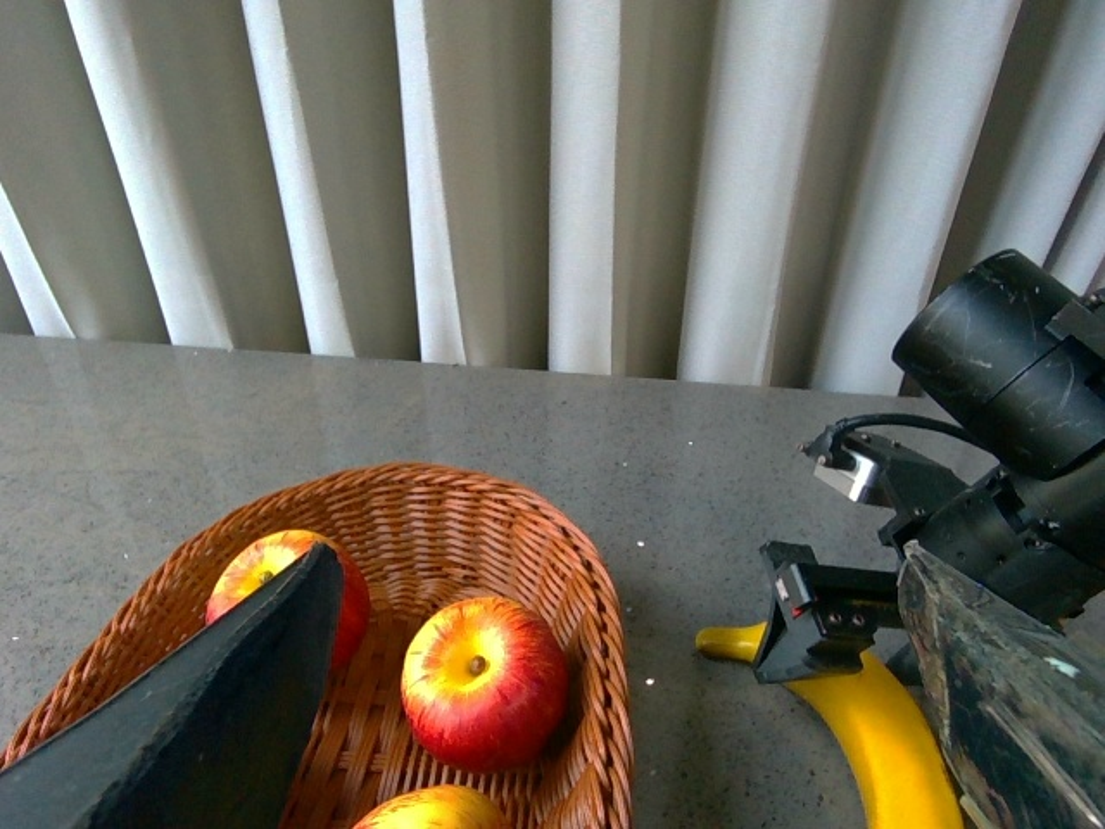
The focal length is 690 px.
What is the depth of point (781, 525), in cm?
48.2
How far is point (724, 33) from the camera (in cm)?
51.5
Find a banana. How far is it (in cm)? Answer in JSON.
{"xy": [881, 729], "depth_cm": 30.3}
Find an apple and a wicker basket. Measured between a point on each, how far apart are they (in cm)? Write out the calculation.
Apple: at (486, 665), depth ~ 28.2 cm
Wicker basket: at (435, 536), depth ~ 41.1 cm
Gap across the image ~ 5.3 cm
Depth gap = 41.1 - 28.2 = 12.9 cm
Straight-line distance = sqrt(gap across the image**2 + depth gap**2) = sqrt(5.3**2 + 12.9**2) = 13.9 cm
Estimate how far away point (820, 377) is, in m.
0.67
